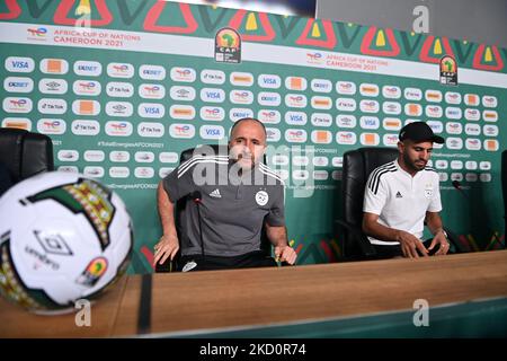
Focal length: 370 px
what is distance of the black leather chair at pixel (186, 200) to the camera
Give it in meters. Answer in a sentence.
The black leather chair at pixel (186, 200) lies at roughly 1.782m from the camera.
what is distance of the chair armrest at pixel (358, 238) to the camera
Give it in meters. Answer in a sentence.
The chair armrest at pixel (358, 238) lies at roughly 1.789m from the camera.
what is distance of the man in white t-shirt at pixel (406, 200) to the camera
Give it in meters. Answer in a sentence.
The man in white t-shirt at pixel (406, 200) lies at roughly 2.031m from the camera.
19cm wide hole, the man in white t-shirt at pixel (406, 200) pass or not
no
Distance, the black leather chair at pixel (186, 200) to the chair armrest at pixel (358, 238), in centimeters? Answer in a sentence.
The chair armrest at pixel (358, 238) lies at a distance from the black leather chair at pixel (186, 200) of about 84.6cm.
